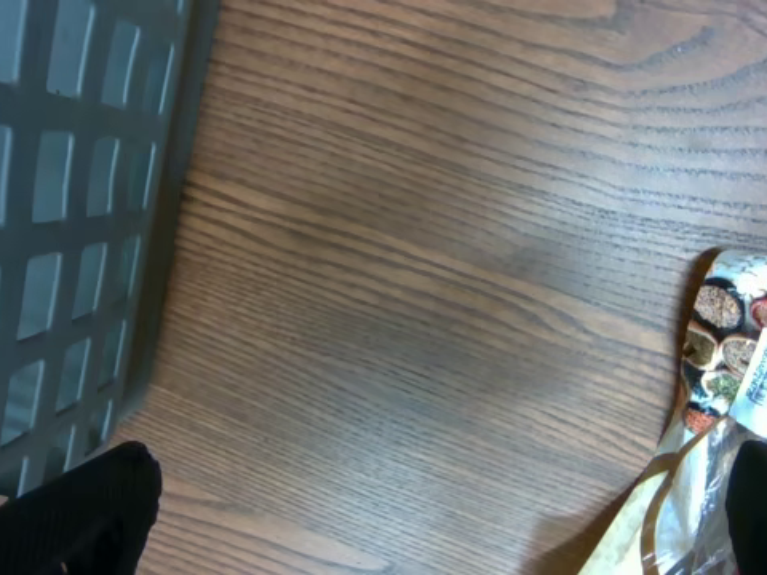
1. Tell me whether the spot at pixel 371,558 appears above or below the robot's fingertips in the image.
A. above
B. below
B.
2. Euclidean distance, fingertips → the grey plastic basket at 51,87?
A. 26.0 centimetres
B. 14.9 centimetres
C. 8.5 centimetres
B.
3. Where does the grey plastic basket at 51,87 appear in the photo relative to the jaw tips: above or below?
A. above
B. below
A.
